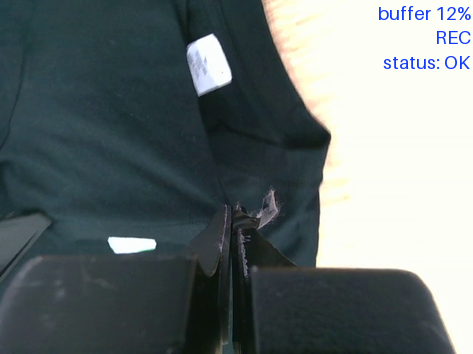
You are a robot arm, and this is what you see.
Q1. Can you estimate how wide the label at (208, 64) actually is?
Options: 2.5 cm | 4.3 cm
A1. 2.5 cm

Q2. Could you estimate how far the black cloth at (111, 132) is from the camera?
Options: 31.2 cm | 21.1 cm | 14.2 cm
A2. 21.1 cm

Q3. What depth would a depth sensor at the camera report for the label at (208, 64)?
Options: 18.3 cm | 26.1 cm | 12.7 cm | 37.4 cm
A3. 18.3 cm

